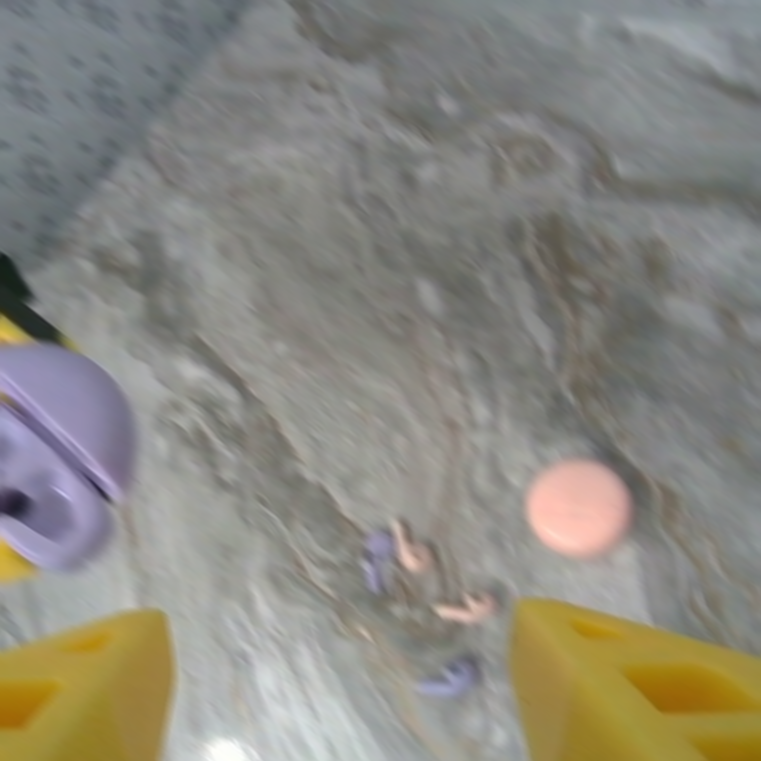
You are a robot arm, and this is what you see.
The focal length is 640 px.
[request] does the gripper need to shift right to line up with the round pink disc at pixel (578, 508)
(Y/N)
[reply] Y
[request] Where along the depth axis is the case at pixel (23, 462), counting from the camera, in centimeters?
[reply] 14 cm
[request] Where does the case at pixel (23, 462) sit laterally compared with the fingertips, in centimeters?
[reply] Left: 7 cm
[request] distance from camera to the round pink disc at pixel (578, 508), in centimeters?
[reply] 31 cm
